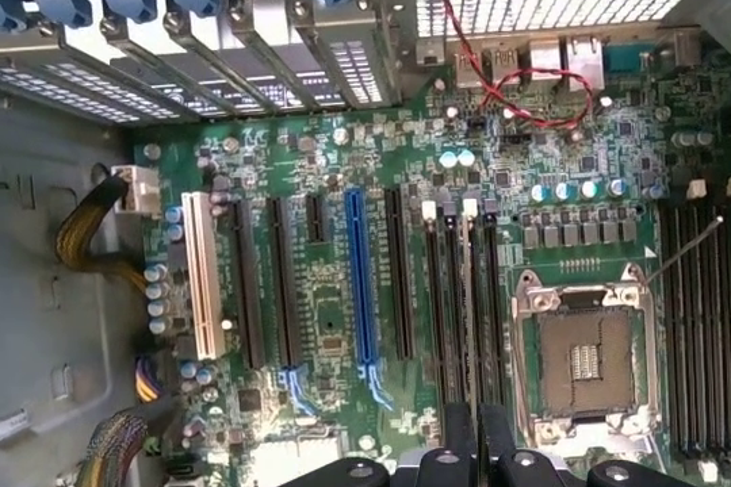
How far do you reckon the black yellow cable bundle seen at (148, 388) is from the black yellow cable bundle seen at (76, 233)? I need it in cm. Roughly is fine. approx 8 centimetres
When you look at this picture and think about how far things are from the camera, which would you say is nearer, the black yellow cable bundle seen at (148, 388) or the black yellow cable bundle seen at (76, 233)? Pretty sure it's the black yellow cable bundle seen at (76, 233).
